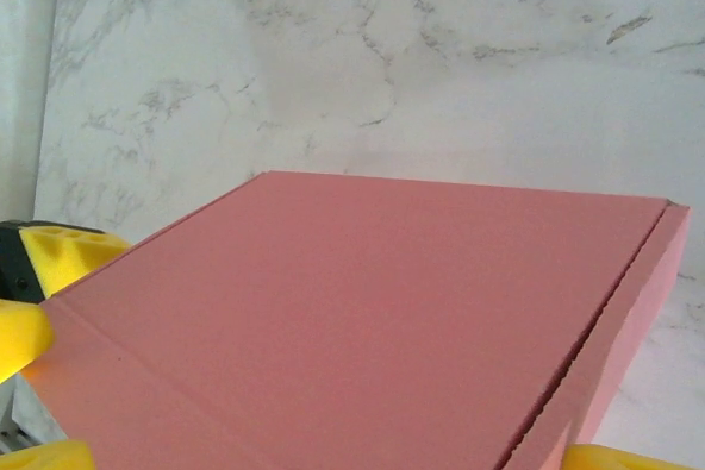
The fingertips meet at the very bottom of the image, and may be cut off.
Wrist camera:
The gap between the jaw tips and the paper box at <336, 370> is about 2.8 centimeters.
